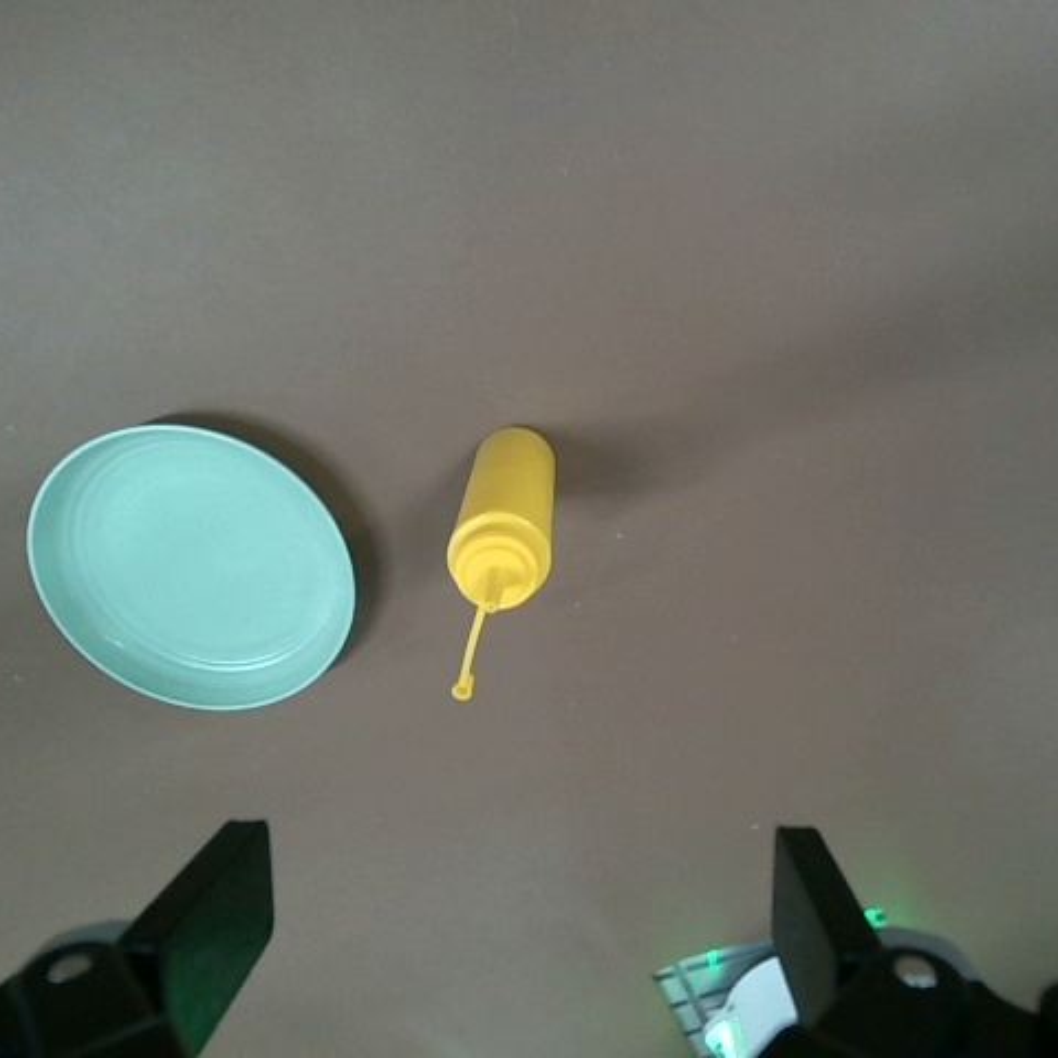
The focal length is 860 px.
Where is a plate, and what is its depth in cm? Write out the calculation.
Position in the image: (188, 560)
Edges: (31, 567), (351, 567)
Apparent span = 351 - 31 = 320 px
Real span ≈ 19.7 cm
Depth = focal length · real span / apparent span = 860 · 19.7 / 320 = 52.9 cm
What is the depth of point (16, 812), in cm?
64.0
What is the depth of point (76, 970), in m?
0.103
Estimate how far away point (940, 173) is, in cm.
45.1
